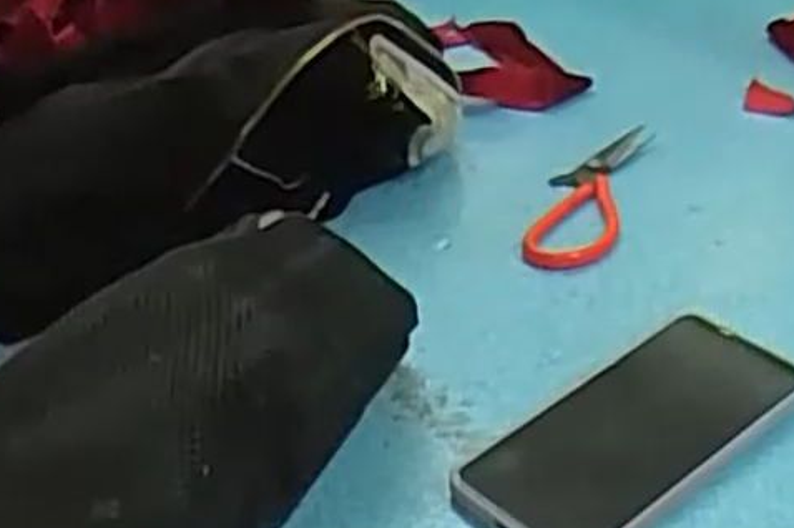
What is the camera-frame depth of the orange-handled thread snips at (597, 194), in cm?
68.7
